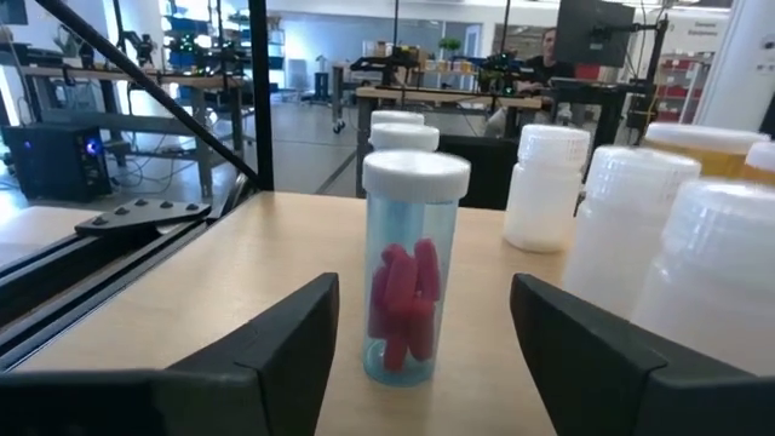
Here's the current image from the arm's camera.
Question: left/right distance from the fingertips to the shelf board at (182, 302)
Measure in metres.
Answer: Left by 0.089 metres.

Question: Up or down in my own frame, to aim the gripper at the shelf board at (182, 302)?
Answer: Down.

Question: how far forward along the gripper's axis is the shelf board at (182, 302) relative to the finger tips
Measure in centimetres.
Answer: 3.0 centimetres.

